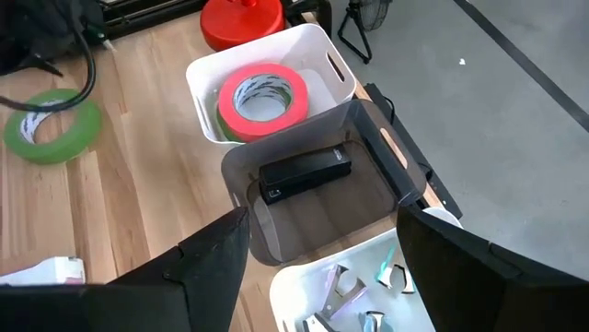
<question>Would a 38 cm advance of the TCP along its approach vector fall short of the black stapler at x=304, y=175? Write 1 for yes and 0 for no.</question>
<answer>0</answer>
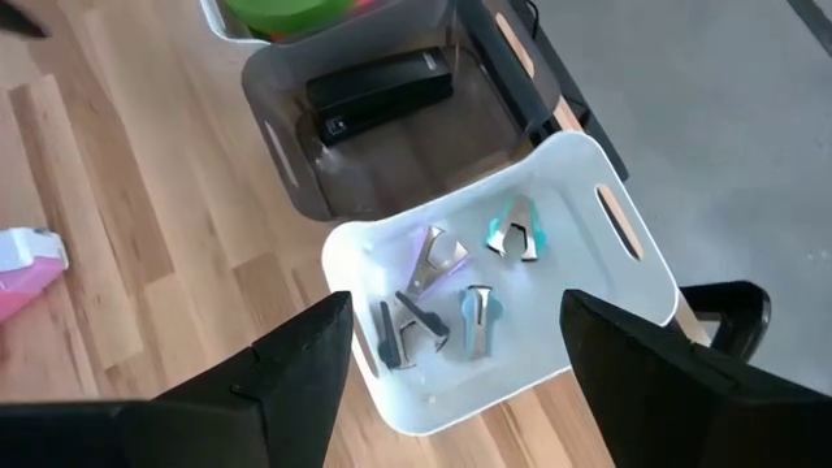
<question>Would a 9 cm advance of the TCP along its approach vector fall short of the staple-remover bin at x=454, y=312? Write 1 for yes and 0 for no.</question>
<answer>1</answer>
